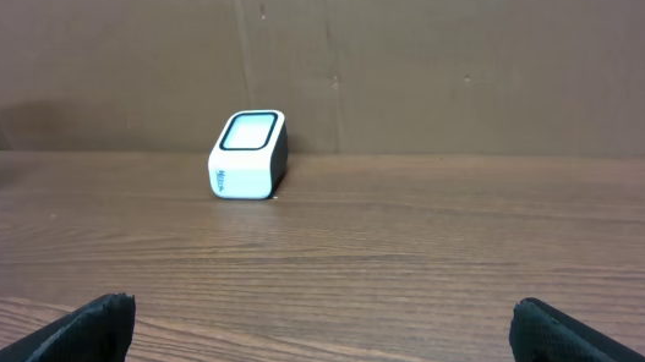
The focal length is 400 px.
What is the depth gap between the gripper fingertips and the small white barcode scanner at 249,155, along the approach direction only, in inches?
about 16.2 in
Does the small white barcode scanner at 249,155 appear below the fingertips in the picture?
no
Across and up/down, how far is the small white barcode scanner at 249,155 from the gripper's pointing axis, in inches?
3.9 in to the left, then 5.0 in down
